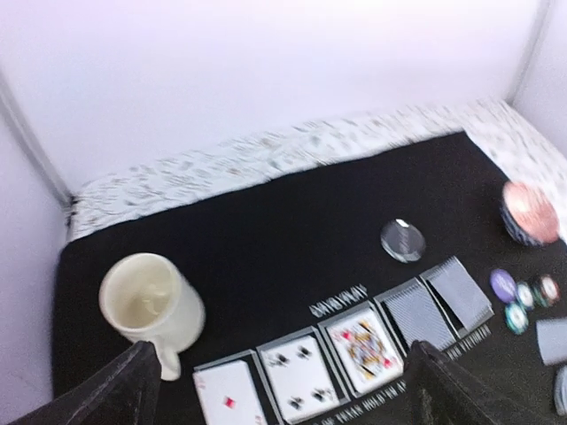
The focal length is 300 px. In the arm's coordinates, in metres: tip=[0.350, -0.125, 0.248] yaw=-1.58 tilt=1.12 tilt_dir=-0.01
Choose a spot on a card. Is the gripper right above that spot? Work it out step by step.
Card: at (229, 400)
Where the gripper would land: (282, 398)
Gap right in the image ≈ -0.058 m
Gap up in the image ≈ -0.006 m
Image right, in the arm's axes = (cos(yaw), sin(yaw)) = (cos(-1.58), sin(-1.58)) = (-0.009, -1.000)
Image up, in the arm's axes = (-sin(yaw), cos(yaw)) = (1.000, -0.009)
Move = gap right * image right + gap up * image up = -0.058 * (-0.009, -1.000) + (-0.006) * (1.000, -0.009) = (-0.005, 0.058) m
Goal = tip + move = (0.350, -0.125) + (-0.005, 0.058) = (0.345, -0.067) m
Distance to move = sqrt((-0.005)^2 + 0.058^2) = 0.058 m
Lined up (within 0.02 m)? 0.058 >= 0.02, so no
